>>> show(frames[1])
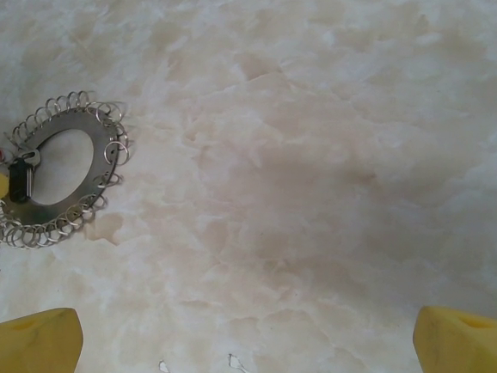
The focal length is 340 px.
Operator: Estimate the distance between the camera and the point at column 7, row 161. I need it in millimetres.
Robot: ~366 mm
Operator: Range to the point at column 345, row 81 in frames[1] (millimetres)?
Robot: ~279 mm
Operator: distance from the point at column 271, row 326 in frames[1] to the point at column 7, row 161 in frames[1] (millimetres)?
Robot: ~337 mm
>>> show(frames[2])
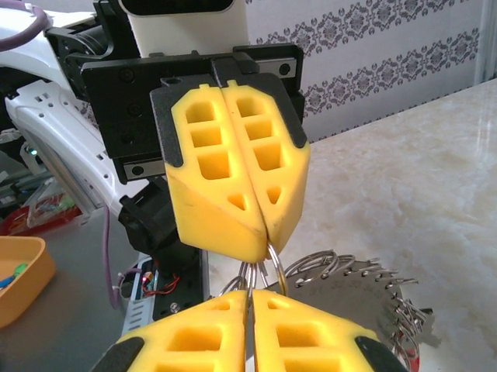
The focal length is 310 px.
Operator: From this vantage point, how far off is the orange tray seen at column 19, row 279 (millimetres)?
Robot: ~486 mm
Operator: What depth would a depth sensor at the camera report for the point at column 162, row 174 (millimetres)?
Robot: ~169 mm
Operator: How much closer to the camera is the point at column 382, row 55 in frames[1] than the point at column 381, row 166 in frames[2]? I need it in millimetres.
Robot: 266 mm
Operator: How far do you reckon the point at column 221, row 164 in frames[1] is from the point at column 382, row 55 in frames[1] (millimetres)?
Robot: ~160 mm
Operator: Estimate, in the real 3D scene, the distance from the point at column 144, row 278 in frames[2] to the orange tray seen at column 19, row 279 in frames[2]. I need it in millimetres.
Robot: ~203 mm
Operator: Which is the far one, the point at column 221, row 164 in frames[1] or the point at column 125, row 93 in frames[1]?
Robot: the point at column 125, row 93 in frames[1]
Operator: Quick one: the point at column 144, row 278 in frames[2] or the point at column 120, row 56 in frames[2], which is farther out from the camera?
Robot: the point at column 144, row 278 in frames[2]
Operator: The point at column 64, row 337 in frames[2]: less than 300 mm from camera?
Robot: nope
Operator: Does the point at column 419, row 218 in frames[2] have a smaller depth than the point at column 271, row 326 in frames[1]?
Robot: nope
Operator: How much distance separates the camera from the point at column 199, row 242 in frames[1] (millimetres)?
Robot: ~259 mm
